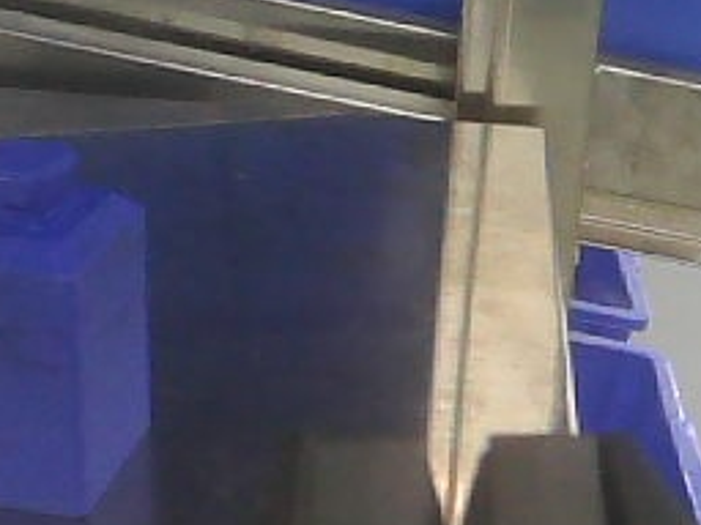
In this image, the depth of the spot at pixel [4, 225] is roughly thirty-three centimetres.
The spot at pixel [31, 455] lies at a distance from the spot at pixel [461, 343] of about fifteen centimetres.
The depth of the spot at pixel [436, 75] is sixty-six centimetres.
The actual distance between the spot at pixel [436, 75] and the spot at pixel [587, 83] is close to eight centimetres.
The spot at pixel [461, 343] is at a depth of forty-three centimetres.
